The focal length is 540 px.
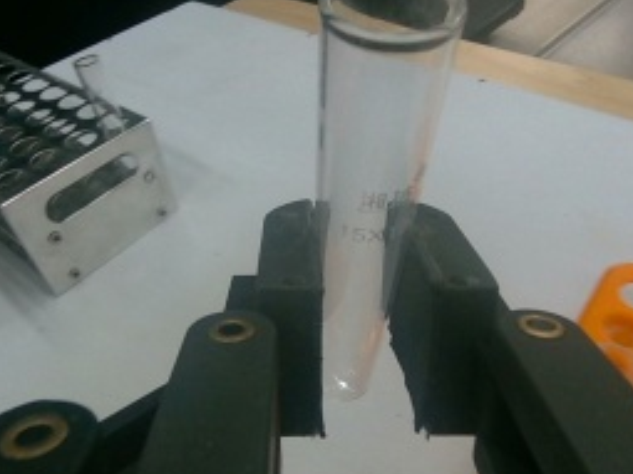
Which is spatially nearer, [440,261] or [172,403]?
[172,403]

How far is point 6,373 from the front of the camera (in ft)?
0.95

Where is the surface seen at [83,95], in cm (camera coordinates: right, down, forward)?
(-15.6, -9.4, 36.1)

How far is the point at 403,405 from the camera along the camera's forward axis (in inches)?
10.10

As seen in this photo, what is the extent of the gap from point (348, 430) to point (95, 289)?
0.18 meters

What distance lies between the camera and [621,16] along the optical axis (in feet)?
6.93

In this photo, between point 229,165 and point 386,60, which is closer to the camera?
point 386,60

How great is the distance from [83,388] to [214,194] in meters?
0.16

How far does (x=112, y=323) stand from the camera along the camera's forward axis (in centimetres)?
31.0

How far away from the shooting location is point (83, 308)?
0.32 metres

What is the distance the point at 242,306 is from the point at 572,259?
276mm

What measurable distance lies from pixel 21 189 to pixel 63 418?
267 millimetres

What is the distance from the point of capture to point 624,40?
1.96m

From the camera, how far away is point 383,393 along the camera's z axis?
26.2cm

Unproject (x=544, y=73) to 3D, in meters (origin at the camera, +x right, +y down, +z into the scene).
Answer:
(0.215, -0.154, 0.511)

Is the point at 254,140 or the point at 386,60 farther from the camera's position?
the point at 254,140

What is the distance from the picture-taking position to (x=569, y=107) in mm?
430
